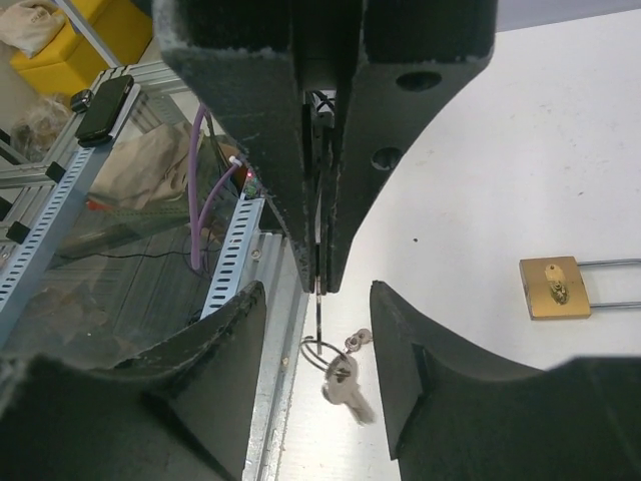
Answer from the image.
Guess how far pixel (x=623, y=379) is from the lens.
33 mm
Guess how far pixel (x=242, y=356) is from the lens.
103 mm
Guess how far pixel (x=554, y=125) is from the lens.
443 mm
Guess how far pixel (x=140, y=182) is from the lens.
867 mm
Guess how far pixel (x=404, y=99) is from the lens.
75 mm
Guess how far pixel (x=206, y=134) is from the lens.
921 mm
